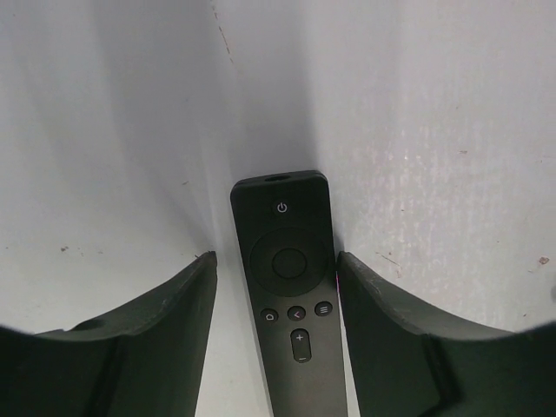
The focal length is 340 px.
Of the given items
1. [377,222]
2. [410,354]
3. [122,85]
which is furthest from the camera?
[377,222]

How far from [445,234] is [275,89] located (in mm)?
94

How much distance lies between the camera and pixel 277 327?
0.15 meters

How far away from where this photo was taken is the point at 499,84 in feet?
0.41

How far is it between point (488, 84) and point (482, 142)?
21 mm

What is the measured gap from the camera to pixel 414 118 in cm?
12.9

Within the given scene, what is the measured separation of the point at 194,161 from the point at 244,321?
0.263 ft

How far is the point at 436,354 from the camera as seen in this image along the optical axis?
61 mm

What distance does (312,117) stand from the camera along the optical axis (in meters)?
0.13

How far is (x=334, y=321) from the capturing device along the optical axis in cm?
15.0

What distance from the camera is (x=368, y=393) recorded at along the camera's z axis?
0.10 meters

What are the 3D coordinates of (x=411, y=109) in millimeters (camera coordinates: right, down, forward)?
(49, -38, 128)

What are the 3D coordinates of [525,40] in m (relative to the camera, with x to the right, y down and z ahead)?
(0.086, -0.061, 0.119)

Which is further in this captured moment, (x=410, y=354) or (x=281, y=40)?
(x=281, y=40)

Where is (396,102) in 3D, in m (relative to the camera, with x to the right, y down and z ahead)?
(0.043, -0.041, 0.127)

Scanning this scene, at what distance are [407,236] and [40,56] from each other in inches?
6.27

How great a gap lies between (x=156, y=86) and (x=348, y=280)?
0.10 meters

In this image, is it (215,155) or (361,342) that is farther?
(215,155)

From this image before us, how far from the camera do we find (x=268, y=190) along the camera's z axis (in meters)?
0.13

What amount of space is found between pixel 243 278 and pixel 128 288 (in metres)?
0.05

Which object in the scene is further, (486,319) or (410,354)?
(486,319)

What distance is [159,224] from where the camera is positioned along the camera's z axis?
14.6cm

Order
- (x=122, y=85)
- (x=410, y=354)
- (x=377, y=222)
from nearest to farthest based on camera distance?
1. (x=410, y=354)
2. (x=122, y=85)
3. (x=377, y=222)
